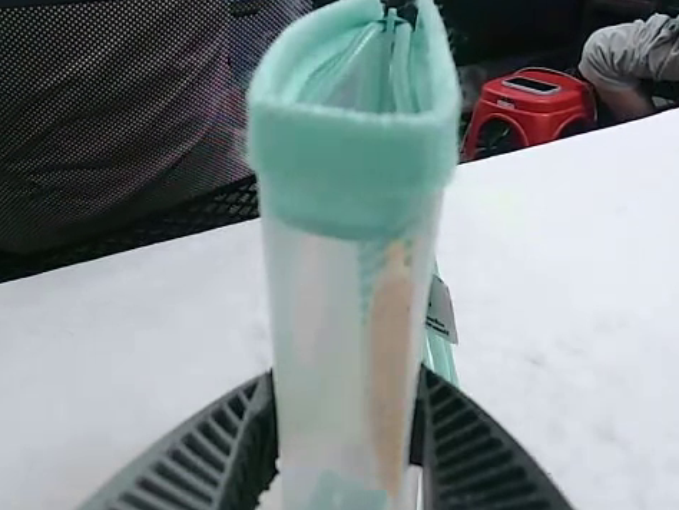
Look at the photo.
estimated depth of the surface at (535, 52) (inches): 111
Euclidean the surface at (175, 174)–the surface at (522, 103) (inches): 67
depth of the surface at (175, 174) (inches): 31
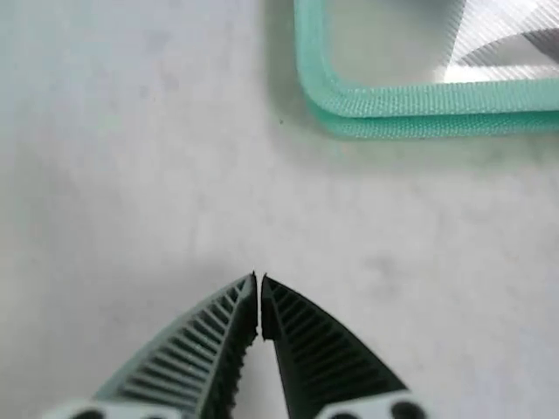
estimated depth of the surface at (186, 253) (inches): 7
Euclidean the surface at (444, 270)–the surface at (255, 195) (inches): 4
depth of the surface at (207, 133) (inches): 8
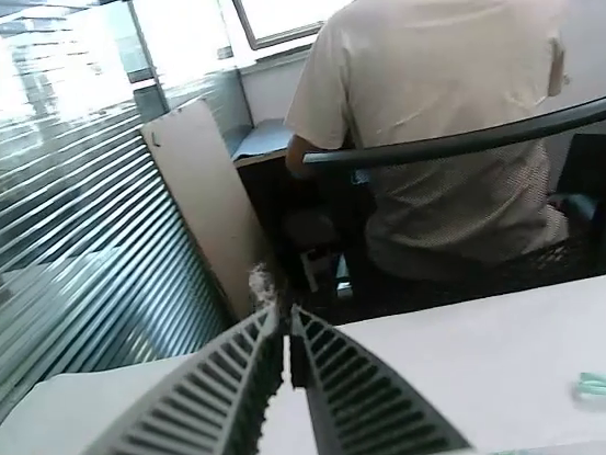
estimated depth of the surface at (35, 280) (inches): 33
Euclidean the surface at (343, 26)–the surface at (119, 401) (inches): 26
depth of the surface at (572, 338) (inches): 20
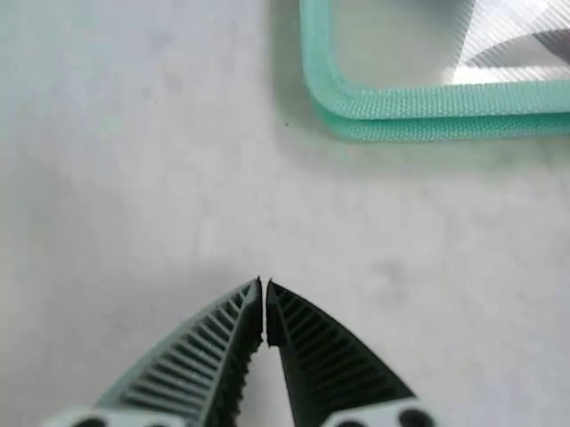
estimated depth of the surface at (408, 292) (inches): 7
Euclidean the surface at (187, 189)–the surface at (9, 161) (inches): 4
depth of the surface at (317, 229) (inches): 7
